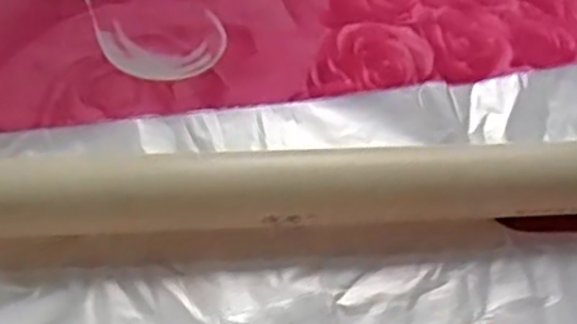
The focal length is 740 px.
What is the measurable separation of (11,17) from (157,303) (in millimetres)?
213

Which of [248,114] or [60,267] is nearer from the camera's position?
[60,267]

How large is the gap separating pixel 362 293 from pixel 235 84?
14.7 centimetres

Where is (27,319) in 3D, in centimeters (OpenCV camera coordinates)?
(-12.5, 7.5, 35.2)

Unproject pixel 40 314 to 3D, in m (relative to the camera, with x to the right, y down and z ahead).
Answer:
(-0.119, 0.073, 0.354)

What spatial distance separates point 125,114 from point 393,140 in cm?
15.4

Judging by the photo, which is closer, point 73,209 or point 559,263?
point 73,209

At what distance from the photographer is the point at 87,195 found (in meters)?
0.35

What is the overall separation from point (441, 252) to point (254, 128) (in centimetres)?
12.2

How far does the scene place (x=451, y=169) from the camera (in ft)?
1.22

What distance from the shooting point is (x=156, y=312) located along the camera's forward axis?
0.36m

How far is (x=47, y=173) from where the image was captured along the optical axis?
345 millimetres

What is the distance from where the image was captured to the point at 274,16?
47.0cm

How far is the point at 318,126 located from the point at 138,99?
0.11 metres

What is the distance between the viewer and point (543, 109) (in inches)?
17.33

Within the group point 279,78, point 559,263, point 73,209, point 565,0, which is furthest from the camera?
point 565,0

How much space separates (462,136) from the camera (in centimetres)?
42.4

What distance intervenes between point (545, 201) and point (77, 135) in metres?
0.25

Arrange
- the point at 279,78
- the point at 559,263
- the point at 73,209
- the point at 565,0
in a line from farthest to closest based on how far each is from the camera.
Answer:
1. the point at 565,0
2. the point at 279,78
3. the point at 559,263
4. the point at 73,209

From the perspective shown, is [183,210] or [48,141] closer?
[183,210]

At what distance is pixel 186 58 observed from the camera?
449 millimetres

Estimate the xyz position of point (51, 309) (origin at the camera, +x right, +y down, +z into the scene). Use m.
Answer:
(-0.115, 0.071, 0.356)

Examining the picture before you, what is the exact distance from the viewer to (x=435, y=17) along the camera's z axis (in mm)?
478
